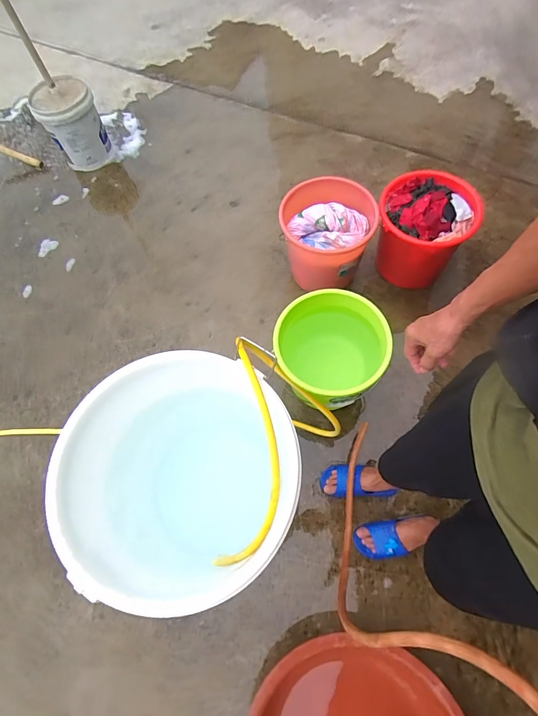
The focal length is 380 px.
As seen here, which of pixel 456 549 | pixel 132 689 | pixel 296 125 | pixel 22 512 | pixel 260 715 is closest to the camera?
pixel 456 549

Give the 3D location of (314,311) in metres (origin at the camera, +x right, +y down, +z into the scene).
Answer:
(0.151, -0.155, 1.240)

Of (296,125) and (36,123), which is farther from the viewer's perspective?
(296,125)

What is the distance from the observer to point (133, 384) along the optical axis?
34.48 inches

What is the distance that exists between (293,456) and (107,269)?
1.21 meters

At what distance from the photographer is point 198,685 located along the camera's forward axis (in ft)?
3.39

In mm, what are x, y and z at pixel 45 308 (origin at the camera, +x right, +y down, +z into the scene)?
(-900, -202, 1519)

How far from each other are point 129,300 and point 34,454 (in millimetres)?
668

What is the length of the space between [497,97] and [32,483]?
284.7 centimetres

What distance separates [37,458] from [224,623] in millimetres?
815

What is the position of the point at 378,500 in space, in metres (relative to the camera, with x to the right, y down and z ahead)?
(0.358, 0.466, 1.227)

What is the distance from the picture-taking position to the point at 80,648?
107.2 centimetres

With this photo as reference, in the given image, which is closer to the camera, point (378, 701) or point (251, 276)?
point (378, 701)

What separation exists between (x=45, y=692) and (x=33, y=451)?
67.8 centimetres

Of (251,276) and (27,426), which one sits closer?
(27,426)

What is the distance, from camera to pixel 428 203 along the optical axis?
1344 mm

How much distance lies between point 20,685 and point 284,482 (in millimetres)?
975

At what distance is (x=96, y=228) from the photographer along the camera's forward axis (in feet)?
5.49

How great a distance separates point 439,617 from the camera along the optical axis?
1.08m

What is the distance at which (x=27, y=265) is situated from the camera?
5.090 ft

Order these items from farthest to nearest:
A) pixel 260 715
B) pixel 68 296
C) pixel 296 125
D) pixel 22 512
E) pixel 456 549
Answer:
pixel 296 125 > pixel 68 296 > pixel 22 512 > pixel 260 715 > pixel 456 549

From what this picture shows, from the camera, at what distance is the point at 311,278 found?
59.07 inches

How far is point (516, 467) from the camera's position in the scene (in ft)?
1.44
